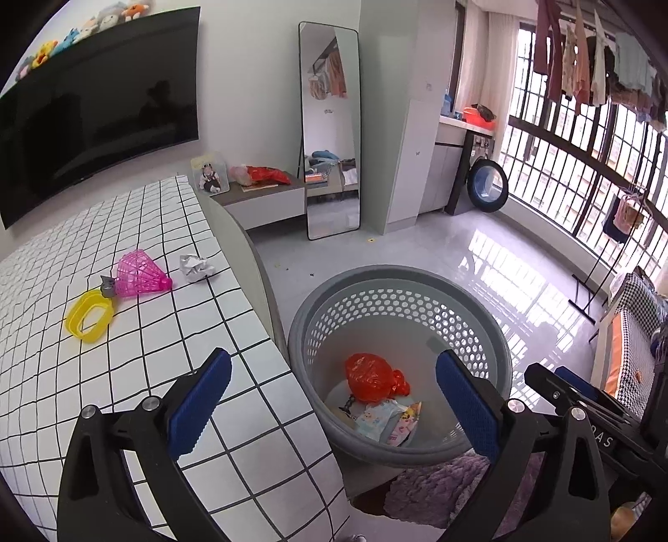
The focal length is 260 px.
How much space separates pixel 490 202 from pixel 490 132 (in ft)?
2.690

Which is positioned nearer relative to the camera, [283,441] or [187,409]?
[187,409]

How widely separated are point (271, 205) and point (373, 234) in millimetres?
763

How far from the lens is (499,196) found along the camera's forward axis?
5.602 feet

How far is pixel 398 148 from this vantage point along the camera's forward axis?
1392 mm

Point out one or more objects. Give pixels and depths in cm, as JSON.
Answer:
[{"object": "tied red plastic bag", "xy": [374, 377], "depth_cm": 37.6}, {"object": "pink plastic shuttlecock", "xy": [140, 274], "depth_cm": 22.9}, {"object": "crumpled white paper ball", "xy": [196, 268], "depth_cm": 26.1}, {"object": "grey perforated basket", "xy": [399, 292], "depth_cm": 37.4}, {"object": "tabletop", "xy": [146, 375], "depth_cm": 17.2}]

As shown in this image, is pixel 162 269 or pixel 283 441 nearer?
pixel 283 441

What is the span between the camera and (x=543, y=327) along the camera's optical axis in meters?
1.246

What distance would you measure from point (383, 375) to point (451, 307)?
15.2 centimetres

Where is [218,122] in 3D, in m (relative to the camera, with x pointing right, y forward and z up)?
(-0.637, 1.107, 0.856)

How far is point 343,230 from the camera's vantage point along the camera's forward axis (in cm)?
178.2

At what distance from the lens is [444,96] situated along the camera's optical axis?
1.269 metres

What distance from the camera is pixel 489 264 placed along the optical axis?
1.690 meters

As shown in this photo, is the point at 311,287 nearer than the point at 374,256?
Yes

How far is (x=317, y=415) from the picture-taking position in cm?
19.5

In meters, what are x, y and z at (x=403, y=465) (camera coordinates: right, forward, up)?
(0.058, 0.167, -0.157)

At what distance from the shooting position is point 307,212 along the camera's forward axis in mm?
1574

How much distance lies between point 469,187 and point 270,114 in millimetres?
1708
